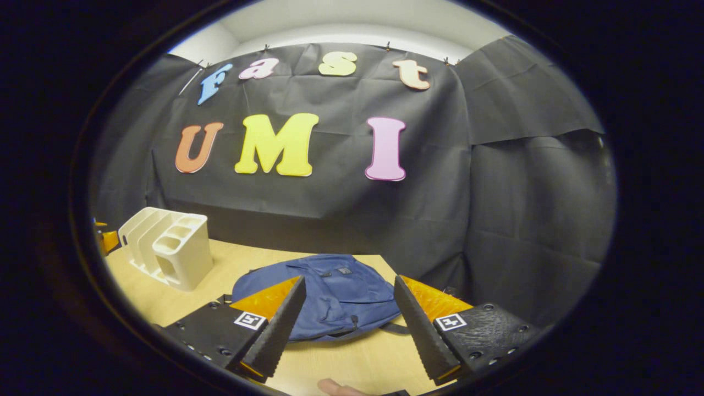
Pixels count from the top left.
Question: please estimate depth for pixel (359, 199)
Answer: 693 mm

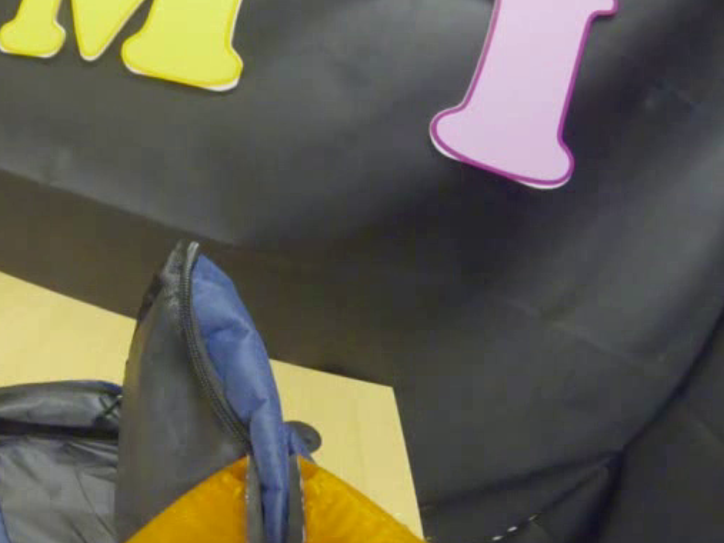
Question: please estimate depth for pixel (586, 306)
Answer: 551 mm

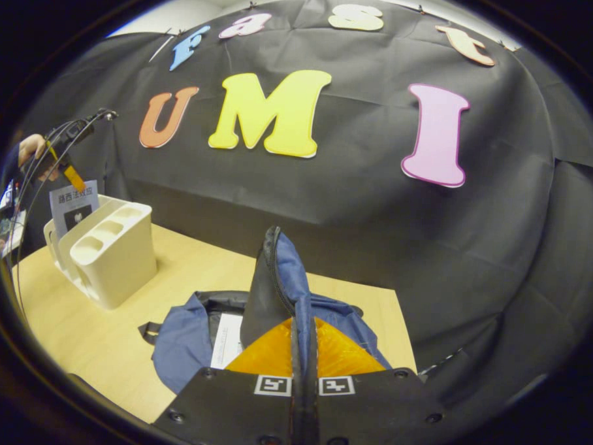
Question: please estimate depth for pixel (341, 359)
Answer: 82 mm

